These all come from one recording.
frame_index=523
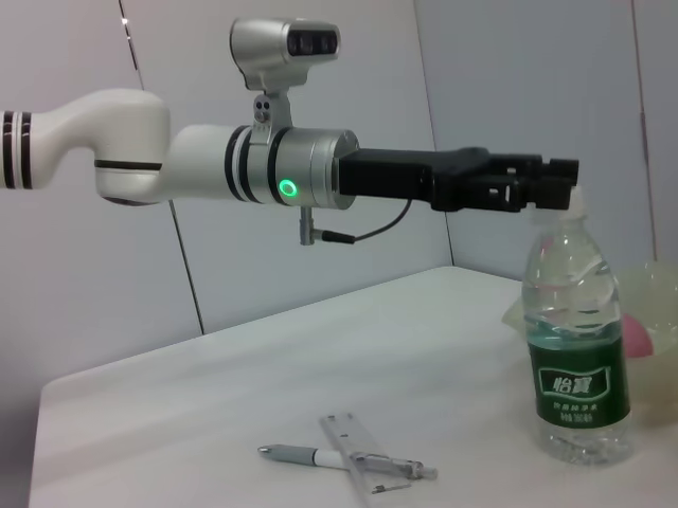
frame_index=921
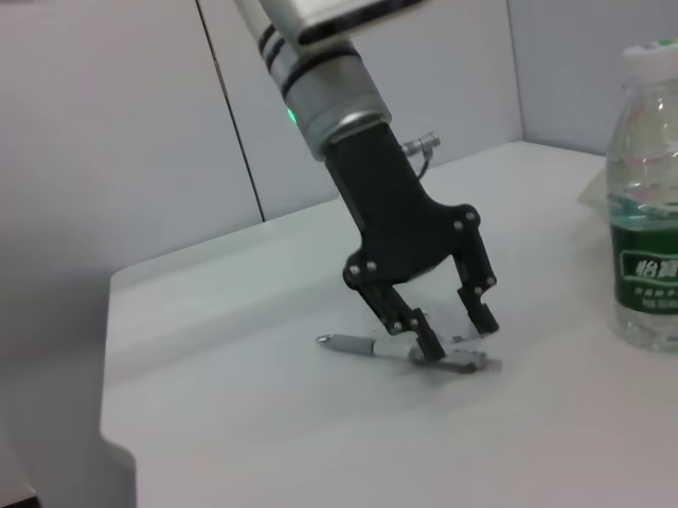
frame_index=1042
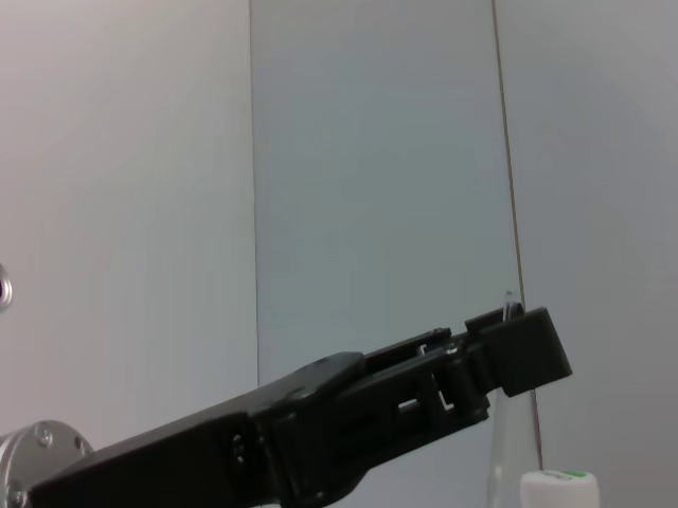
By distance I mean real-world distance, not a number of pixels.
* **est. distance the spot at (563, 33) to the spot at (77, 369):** 577 mm
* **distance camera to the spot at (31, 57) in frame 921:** 732 mm
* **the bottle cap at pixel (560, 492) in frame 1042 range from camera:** 269 mm
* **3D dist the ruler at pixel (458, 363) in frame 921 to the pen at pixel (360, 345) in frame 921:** 84 mm
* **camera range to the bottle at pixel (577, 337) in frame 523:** 404 mm
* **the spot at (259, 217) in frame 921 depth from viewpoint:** 885 mm
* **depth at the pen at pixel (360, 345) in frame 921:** 483 mm
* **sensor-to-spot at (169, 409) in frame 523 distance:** 647 mm
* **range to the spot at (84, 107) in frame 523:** 487 mm
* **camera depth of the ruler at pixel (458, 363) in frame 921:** 429 mm
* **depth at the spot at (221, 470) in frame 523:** 504 mm
